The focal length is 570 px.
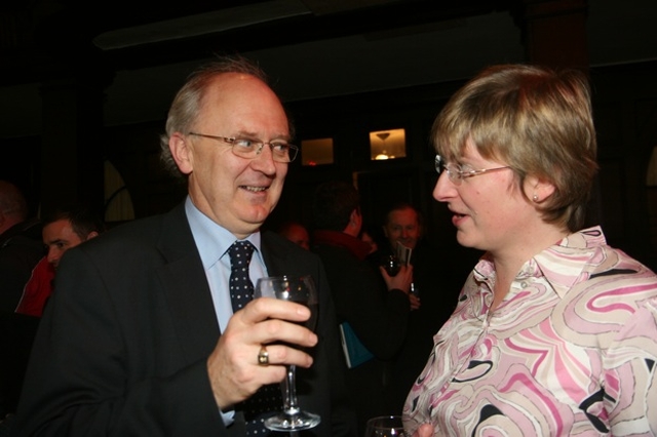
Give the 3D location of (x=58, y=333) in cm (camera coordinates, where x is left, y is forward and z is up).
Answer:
(61, 130, -26)

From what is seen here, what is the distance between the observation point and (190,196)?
5.57 feet

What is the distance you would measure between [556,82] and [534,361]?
0.69m

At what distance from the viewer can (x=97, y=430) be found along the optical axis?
1.20m

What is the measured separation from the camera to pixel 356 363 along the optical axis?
293 cm

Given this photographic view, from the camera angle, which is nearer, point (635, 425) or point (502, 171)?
point (635, 425)

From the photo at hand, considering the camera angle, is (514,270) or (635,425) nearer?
(635,425)

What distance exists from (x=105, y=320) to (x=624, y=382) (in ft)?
3.78

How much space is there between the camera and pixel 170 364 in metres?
1.37

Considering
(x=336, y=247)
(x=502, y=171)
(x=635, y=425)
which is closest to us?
(x=635, y=425)

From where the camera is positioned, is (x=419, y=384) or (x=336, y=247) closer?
(x=419, y=384)

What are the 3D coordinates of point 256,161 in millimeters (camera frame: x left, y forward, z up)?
(205, 1624, 161)

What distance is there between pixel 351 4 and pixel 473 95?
11.6 ft

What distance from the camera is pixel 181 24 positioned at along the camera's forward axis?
5391 mm

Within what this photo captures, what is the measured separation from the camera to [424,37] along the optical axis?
18.6 feet

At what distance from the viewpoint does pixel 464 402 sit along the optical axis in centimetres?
134

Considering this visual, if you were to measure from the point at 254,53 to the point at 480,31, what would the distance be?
2.30m

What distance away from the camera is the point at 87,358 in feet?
4.21

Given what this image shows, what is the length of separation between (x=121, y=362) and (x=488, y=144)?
1.03m

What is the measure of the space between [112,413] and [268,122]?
2.84 feet

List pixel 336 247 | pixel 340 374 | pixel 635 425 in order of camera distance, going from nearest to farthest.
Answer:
1. pixel 635 425
2. pixel 340 374
3. pixel 336 247

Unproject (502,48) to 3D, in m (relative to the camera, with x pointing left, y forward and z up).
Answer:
(-1.86, 6.15, 1.82)

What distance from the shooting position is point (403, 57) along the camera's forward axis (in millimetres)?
6273
